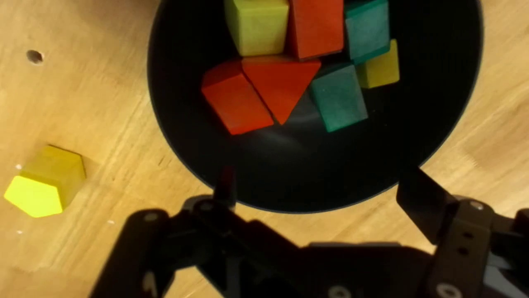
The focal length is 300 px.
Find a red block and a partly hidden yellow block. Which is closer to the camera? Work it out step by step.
Red block: at (228, 91), depth ≈ 18.2 cm
Partly hidden yellow block: at (41, 191), depth ≈ 21.8 cm
Compare the depths: 18.2 < 21.8
Closer to the camera: red block
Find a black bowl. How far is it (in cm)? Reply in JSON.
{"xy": [311, 171], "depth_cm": 22.2}
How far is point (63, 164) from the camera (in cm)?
23.7
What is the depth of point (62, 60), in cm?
20.8
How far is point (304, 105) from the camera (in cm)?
23.2
